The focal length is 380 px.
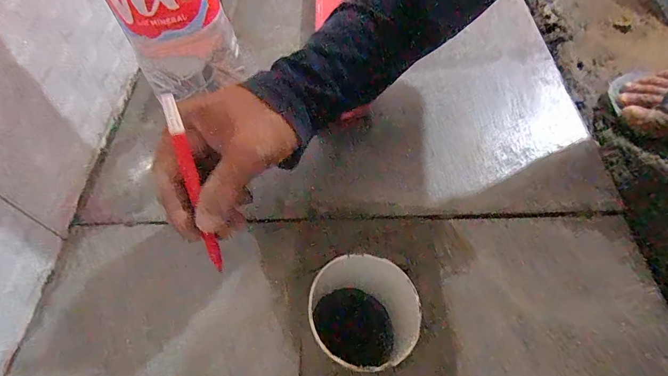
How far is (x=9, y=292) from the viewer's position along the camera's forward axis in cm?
29.7

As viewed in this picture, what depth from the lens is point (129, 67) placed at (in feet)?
1.493

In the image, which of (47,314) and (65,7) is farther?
(65,7)

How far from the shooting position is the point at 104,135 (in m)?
0.412

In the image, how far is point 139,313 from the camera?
30.7cm

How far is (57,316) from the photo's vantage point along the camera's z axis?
0.310 metres

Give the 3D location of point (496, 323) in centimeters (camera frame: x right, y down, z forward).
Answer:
(12.8, 10.7, 29.9)

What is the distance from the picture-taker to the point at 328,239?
1.086 ft

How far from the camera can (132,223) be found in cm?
35.5

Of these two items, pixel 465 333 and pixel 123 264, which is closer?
pixel 465 333

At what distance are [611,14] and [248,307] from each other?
2.279ft

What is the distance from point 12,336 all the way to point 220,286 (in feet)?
0.523

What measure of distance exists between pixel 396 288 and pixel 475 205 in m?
0.111

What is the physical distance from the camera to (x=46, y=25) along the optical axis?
344 mm

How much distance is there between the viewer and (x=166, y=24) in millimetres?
277

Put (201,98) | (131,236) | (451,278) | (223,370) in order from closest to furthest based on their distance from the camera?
(201,98), (223,370), (451,278), (131,236)

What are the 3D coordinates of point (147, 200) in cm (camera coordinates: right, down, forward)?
(-18.1, 1.2, 36.6)

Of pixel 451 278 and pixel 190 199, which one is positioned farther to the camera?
pixel 451 278

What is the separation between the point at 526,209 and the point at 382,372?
19.1 centimetres

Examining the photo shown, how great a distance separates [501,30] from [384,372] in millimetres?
419

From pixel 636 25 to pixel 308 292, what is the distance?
65.9cm

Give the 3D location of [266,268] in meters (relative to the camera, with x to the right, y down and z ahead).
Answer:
(-0.058, 0.068, 0.322)

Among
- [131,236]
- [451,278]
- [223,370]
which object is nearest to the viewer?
[223,370]
